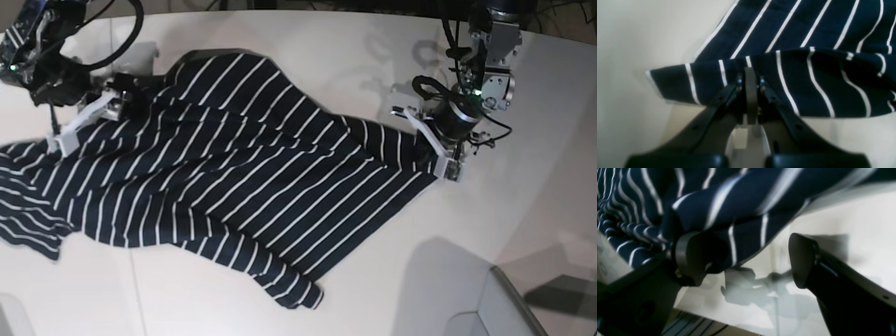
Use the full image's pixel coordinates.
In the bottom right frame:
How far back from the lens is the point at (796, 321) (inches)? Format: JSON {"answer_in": 5}
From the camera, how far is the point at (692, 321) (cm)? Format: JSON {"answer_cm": 29}
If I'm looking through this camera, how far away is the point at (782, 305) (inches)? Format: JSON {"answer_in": 5}
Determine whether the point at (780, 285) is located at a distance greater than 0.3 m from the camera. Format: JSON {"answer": false}
